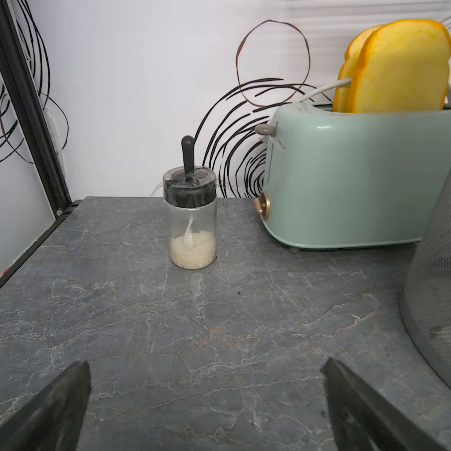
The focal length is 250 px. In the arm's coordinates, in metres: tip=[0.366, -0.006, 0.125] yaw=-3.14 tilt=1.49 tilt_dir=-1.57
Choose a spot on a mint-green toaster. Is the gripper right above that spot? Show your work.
Mint-green toaster: at (354, 175)
Going straight down, the gripper lands: below the picture
Offset right in the picture ~ 0.165 m
Offset up in the picture ~ 0.210 m
Picture right, in the arm's axes = (cos(yaw), sin(yaw)) = (cos(-3.14), sin(-3.14)) = (-1.000, -0.002)
Picture up, in the arm's axes = (-sin(yaw), cos(yaw)) = (0.002, -1.000)
Move = offset right * picture right + offset up * picture up = 0.165 * (-1.000, -0.002) + 0.210 * (0.002, -1.000) = (-0.165, -0.210) m
Goal = tip + move = (0.366, -0.006) + (-0.165, -0.210) = (0.201, -0.216) m
Distance to move = sqrt((-0.165)**2 + (-0.210)**2) = 0.267 m
Lined up (within 0.02 m)? 0.267 >= 0.02, so no
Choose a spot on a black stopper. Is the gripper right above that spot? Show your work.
Black stopper: at (190, 197)
Going straight down, the gripper lands: below the picture
Offset right in the picture ~ -0.016 m
Offset up in the picture ~ 0.195 m
Picture right, in the arm's axes = (cos(yaw), sin(yaw)) = (cos(-3.14), sin(-3.14)) = (-1.000, -0.002)
Picture up, in the arm's axes = (-sin(yaw), cos(yaw)) = (0.002, -1.000)
Move = offset right * picture right + offset up * picture up = -0.016 * (-1.000, -0.002) + 0.195 * (0.002, -1.000) = (0.016, -0.195) m
Goal = tip + move = (0.366, -0.006) + (0.016, -0.195) = (0.382, -0.201) m
Distance to move = sqrt(0.016**2 + (-0.195)**2) = 0.196 m
Lined up (within 0.02 m)? 0.196 >= 0.02, so no
